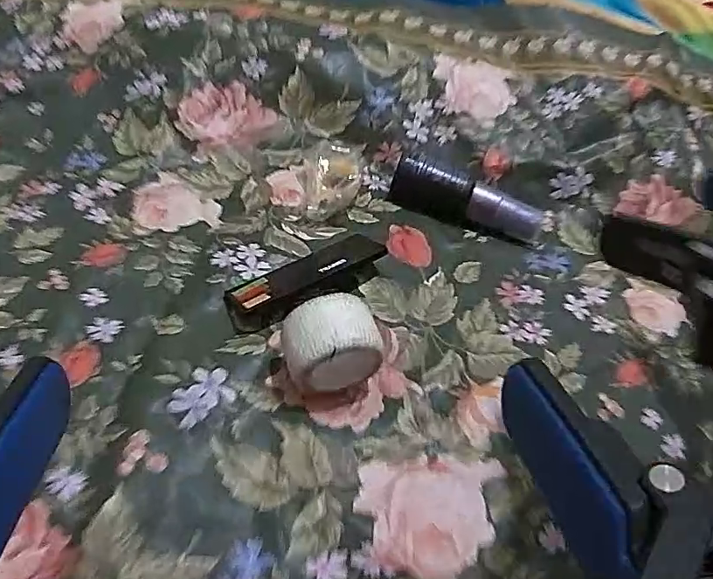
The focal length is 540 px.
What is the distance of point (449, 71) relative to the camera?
0.31 metres

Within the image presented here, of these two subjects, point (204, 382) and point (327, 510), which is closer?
point (327, 510)

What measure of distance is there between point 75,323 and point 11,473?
146 millimetres

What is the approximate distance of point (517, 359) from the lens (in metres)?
0.23

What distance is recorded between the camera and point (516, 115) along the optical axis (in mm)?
311

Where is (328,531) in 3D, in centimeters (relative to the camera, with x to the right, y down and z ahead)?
(-0.7, 8.7, 17.9)

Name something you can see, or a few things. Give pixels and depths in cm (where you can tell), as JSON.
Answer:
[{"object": "purple-and-black tube", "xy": [463, 199], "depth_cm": 27.5}, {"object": "clear crumpled wrapper", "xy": [328, 184]}, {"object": "flat black box", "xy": [308, 282]}]

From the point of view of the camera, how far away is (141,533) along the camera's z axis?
6.49 inches

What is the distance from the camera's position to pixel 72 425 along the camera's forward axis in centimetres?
18.6

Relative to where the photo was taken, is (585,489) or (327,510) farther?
(327,510)

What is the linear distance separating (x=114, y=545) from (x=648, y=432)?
0.23m

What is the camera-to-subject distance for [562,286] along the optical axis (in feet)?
0.87

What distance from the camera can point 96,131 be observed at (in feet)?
0.94

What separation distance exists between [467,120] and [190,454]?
0.24 metres

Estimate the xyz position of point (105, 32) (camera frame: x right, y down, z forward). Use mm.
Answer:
(-168, -172, 304)

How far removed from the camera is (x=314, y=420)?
0.20 m

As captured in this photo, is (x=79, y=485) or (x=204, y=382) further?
(x=204, y=382)

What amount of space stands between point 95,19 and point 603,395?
386mm
